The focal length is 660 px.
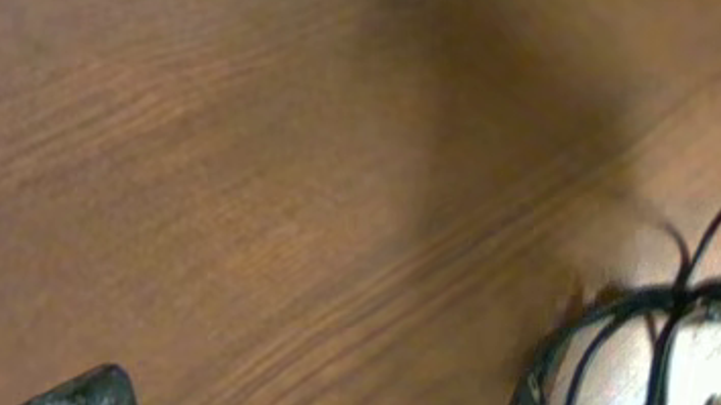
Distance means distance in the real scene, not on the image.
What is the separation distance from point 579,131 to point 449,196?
0.108 metres

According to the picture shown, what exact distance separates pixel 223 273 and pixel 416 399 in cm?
11.4

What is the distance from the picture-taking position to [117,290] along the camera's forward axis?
0.327 meters

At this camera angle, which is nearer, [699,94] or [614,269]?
[614,269]

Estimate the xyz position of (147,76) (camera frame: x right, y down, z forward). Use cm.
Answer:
(-11.0, -6.7, 36.9)

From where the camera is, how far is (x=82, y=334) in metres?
0.317

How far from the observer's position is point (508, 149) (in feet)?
1.311

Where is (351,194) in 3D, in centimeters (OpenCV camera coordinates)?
(-0.4, -0.5, 36.7)

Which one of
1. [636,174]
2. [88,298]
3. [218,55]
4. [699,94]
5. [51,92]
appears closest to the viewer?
[88,298]

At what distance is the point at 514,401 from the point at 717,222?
0.643 ft

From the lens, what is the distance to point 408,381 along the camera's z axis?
1.104ft

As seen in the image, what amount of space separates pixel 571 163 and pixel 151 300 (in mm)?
251

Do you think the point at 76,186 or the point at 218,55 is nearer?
the point at 76,186

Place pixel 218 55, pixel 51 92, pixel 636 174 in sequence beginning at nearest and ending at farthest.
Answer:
pixel 51 92 → pixel 218 55 → pixel 636 174

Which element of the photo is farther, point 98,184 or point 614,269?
point 614,269

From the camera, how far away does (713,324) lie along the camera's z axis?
385 mm

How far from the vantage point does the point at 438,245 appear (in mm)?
367

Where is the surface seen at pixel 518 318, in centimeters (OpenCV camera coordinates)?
(8.8, 6.4, 36.0)

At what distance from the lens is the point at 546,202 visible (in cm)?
39.1

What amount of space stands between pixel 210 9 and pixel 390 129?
0.123m

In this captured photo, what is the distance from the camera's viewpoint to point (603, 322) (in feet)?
1.214

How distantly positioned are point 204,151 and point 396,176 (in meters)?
0.102

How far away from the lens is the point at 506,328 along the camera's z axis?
0.357m
